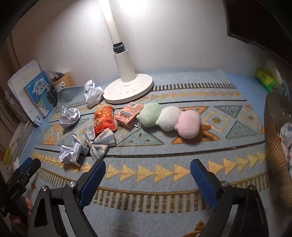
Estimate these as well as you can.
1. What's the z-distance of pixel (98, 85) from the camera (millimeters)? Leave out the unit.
414
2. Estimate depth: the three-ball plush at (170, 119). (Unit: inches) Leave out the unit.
7.1
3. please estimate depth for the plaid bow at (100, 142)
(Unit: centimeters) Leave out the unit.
19.2
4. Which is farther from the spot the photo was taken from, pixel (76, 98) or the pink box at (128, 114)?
pixel (76, 98)
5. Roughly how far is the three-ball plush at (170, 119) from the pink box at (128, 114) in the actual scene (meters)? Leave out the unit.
0.083
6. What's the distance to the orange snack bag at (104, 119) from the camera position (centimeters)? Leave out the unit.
22.1
